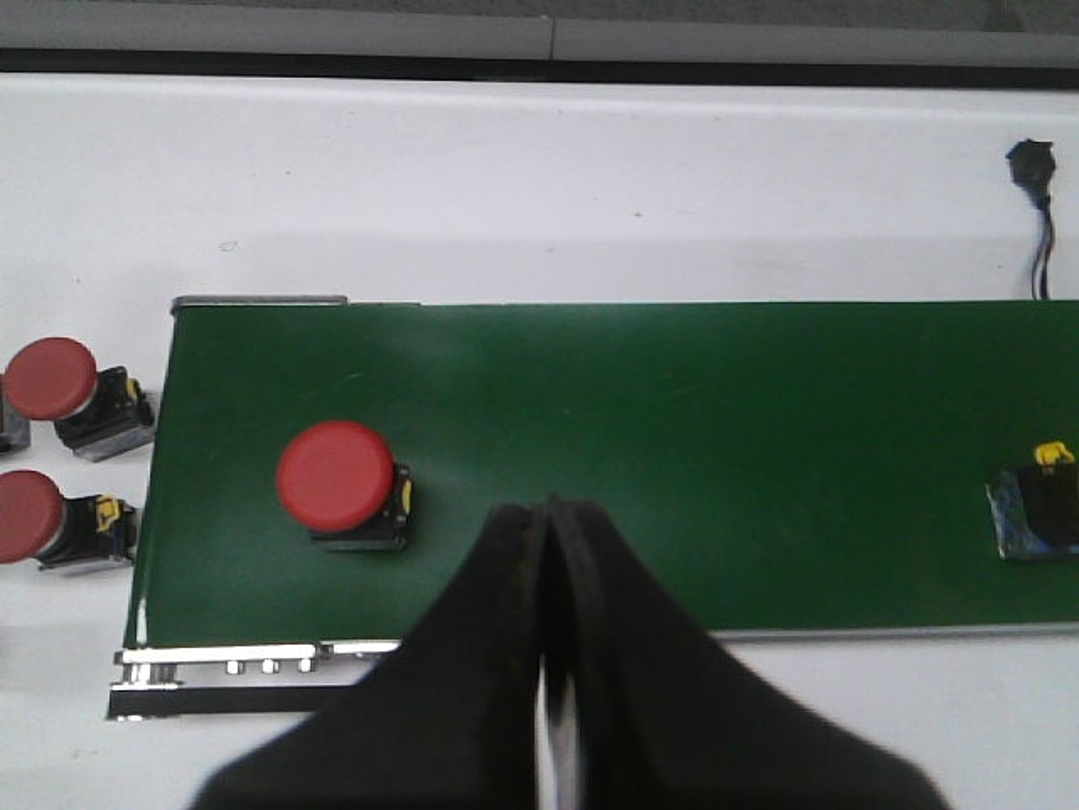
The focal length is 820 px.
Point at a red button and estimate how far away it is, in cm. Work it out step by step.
Pixel: (334, 471)
Opposite edges: (277, 475), (393, 475)
Span in pixels = 393 - 277 = 116 px
True span ≈ 4.2 cm
Depth = focal length × true span / span in pixels = 820 × 4.2 / 116 = 29.7 cm
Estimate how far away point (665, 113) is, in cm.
50.3
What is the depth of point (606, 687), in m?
0.074
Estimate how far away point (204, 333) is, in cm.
36.9
